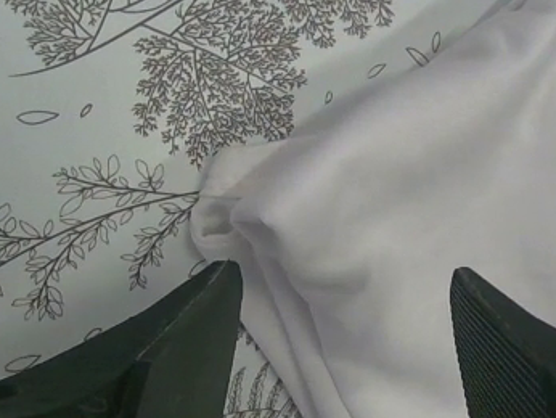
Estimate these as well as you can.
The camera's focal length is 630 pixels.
> Camera-to-pixel 241,338 range? Answer in cm. A rough figure will do. Don't use digits.
Nineteen centimetres
> What distance is pixel 352,111 from the camera at? Answer in cm. A rough figure will do. Don't use digits.
Eighteen centimetres
> Is pixel 498,222 more than 27 centimetres from where the picture was taken?
No
> I'm wondering how far pixel 174,129 is from pixel 478,248. Answer in cm. A rough figure will do. Don't use digits.
Ten centimetres
> Tell me the distance from the camera to pixel 445,356. Answer in cm. A rough figure will do. Don't use digits.
Twenty centimetres
> Estimate the camera's range to pixel 174,129. Answer in cm. A rough figure will do. Don't use digits.
Seventeen centimetres
